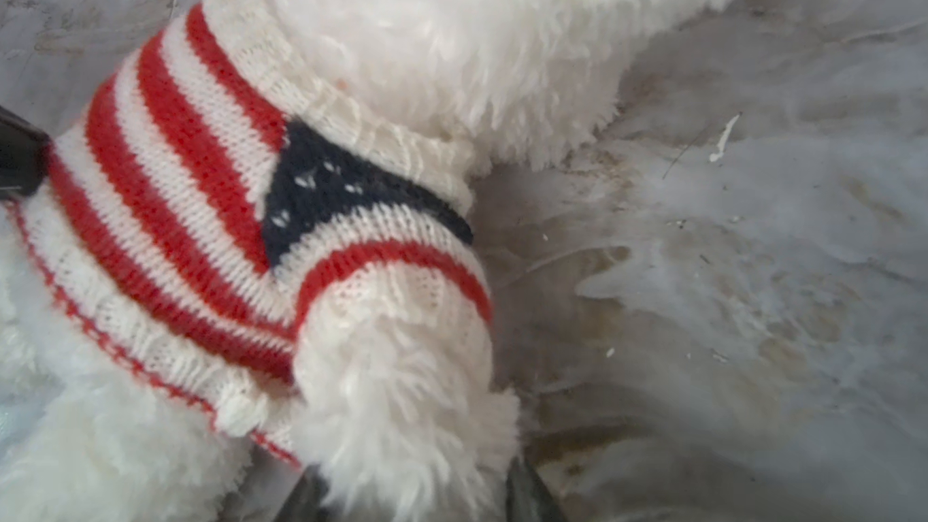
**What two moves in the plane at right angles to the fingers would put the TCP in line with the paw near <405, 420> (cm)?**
left: 0.1 centimetres, then up: 2.5 centimetres

